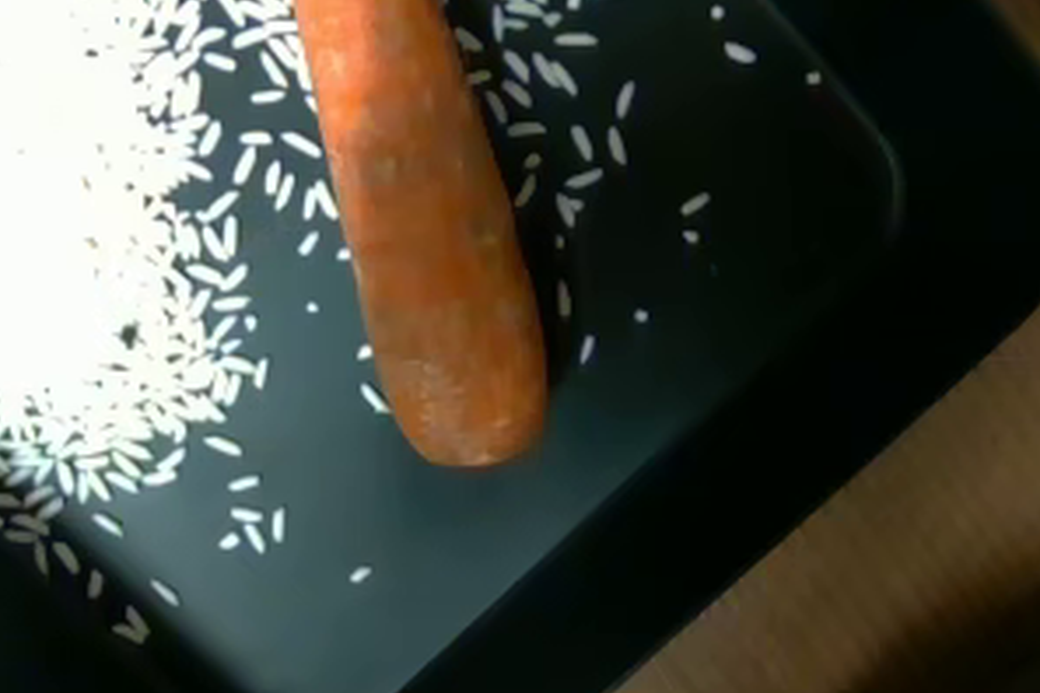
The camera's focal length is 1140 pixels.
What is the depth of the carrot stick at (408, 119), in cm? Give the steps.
True size ≈ 2.4 cm
Edges: (325, 140), (471, 105)
Size in pixels = √((471 - 325)² + (140 - 105)²) = 150 px
Distance from the camera = focal length × true size / size in pixels = 1140 × 2.4 / 150 = 18.2 cm
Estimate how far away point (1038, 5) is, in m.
0.202
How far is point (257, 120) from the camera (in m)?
0.196
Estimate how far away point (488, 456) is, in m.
0.189
